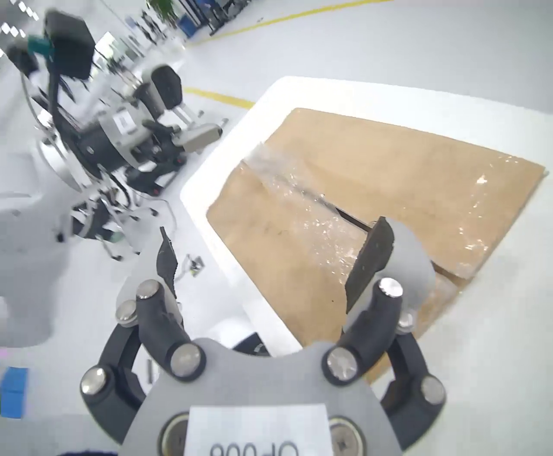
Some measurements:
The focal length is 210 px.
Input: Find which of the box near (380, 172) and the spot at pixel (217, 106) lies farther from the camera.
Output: The spot at pixel (217, 106), I'd say.
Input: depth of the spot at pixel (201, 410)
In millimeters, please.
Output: The depth is 47 mm.
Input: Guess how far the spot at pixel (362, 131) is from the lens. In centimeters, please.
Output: Somewhere near 24.9 cm.
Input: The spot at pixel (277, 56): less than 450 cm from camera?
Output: yes
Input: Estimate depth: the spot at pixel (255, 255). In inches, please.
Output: Estimated at 10.1 in.
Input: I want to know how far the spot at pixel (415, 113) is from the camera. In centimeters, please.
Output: Around 39.5 cm.
